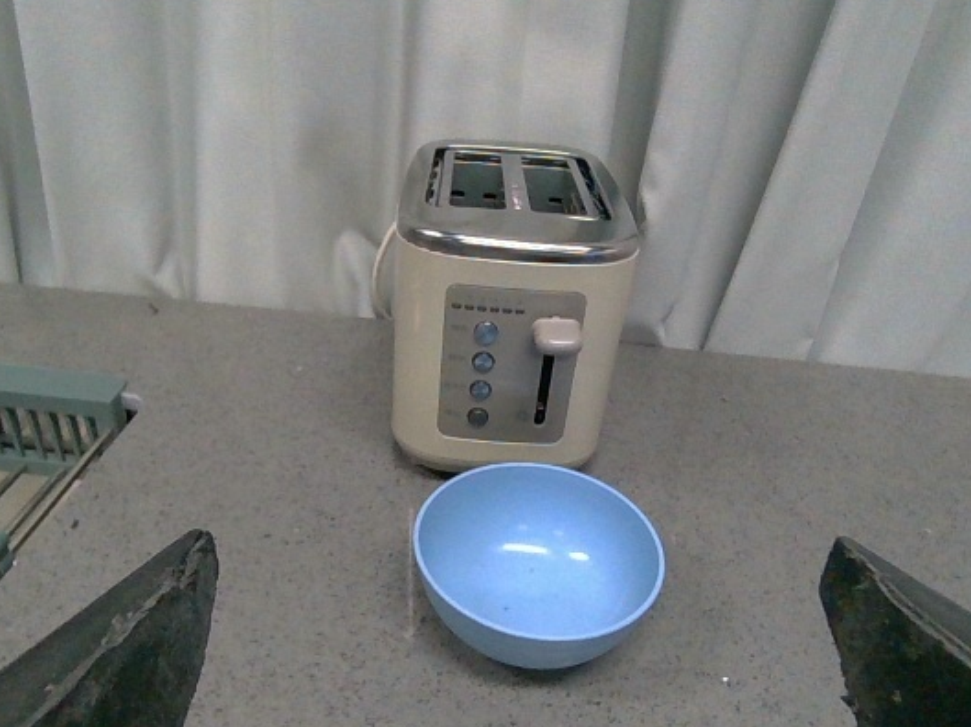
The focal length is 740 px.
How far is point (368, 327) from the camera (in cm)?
73.2
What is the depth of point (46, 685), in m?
0.07
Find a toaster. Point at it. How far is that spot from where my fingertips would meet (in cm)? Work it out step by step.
Where the fingertips would meet: at (519, 556), depth ≈ 10.2 cm
Toaster: at (516, 237), depth ≈ 42.5 cm
Ahead = object depth - fingertip depth = 42.5 - 10.2 = 32.3 cm
Right of the fingertips ≈ 3.1 cm
Down from the fingertips ≈ -12.6 cm
Total distance = sqrt(ahead^2 + right^2 + down^2) = sqrt(32.3^2 + 3.1^2 + (-12.6)^2) = 34.8 cm
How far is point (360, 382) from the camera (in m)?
0.64
